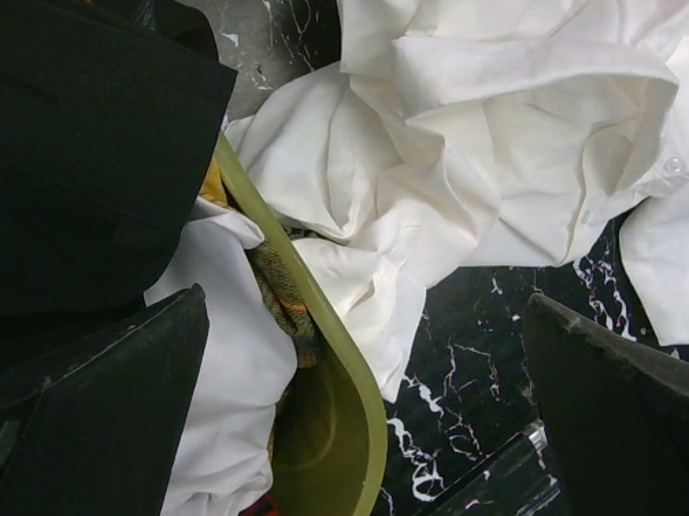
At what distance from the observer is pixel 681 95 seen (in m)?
0.364

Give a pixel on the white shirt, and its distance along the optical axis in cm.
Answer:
[529,123], 36.7 cm

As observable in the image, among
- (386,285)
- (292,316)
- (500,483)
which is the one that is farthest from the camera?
(500,483)

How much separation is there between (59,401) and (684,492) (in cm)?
9.0

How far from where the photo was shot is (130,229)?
0.560 ft

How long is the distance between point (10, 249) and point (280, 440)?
0.181 metres

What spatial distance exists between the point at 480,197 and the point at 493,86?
0.087m

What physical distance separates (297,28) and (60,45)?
22.7cm

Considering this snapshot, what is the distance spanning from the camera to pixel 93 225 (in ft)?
0.550

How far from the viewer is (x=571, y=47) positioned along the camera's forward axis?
11.01 inches

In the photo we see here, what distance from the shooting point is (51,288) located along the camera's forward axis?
6.39 inches

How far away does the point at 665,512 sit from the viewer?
0.077 meters

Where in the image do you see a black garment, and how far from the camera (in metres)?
(65,136), 0.156 metres

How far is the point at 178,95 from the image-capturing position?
0.158m

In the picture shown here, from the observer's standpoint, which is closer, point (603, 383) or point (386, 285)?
point (603, 383)

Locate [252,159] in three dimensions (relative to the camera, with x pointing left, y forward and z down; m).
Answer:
(0.054, 0.321, -0.059)

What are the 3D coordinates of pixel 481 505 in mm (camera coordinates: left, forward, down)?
(-120, 469, 215)

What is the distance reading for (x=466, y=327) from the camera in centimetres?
42.7

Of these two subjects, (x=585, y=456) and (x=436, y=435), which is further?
(x=436, y=435)

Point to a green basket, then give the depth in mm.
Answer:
(339,423), 257 mm
